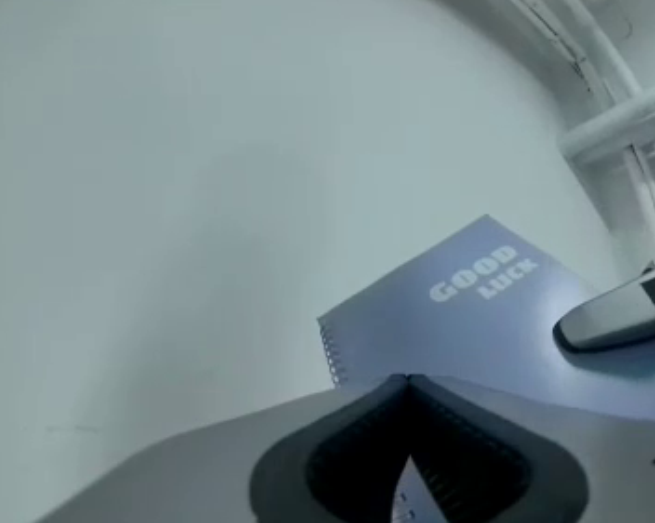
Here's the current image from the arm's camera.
### Is point (185,267) further back in the scene than point (365,43)? Answer yes or no.
No.

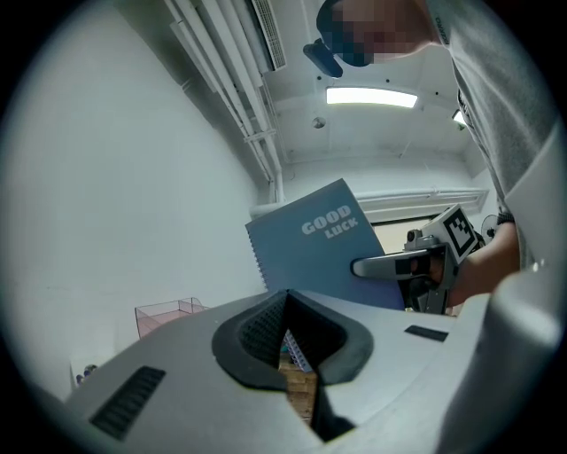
### Is point (274,131) further back in the scene than point (337,161)? Answer yes or no.
No.

